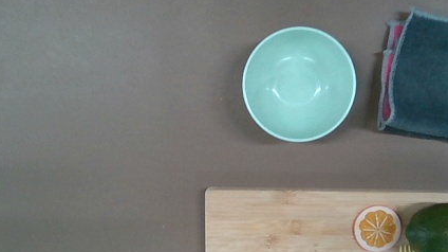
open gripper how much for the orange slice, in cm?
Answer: 5.7cm
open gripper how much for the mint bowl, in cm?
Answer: 11.9cm
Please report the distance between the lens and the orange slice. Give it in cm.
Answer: 49.0cm
